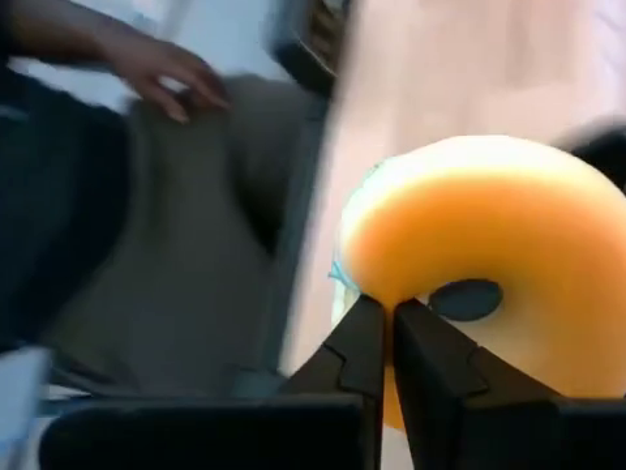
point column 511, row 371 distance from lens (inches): 2.5
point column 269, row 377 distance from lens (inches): 9.2
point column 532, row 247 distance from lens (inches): 3.4
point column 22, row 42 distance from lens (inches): 18.6
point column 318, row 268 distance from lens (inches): 9.7
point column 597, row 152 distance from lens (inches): 5.7
